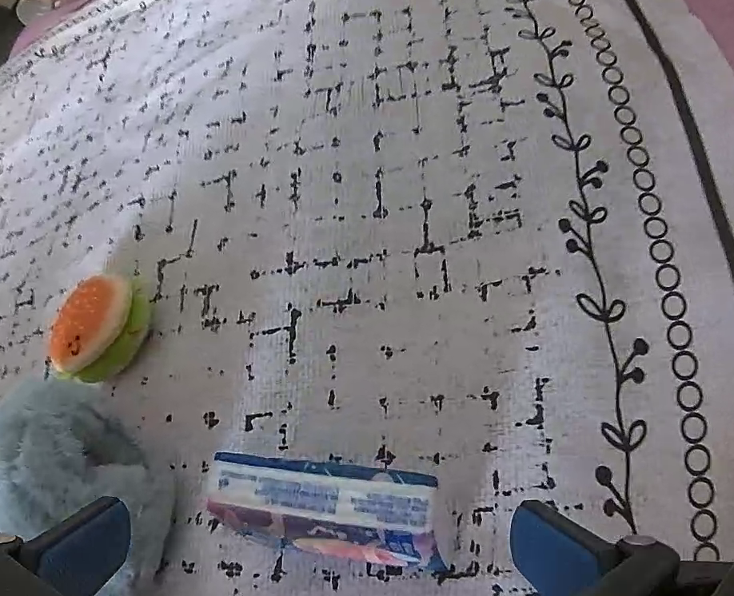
Query: Work out how far the grey-white printed blanket at (x=381, y=192) is from the camera's viewpoint. Answer in millimetres. Roughly is fine. Just the number.
Result: 268
Query: What's the camera's distance to pixel (x=613, y=590) (millimetres)? Roughly is fine. Just the number.
Result: 71
Query: Tell me the distance from the camera to pixel (x=259, y=415). Answer in millimetres. Roughly is fine. Just the number.
Result: 239
Query: Pixel (x=216, y=140) and pixel (x=297, y=423): which of them is farther from the lens?
Result: pixel (x=216, y=140)
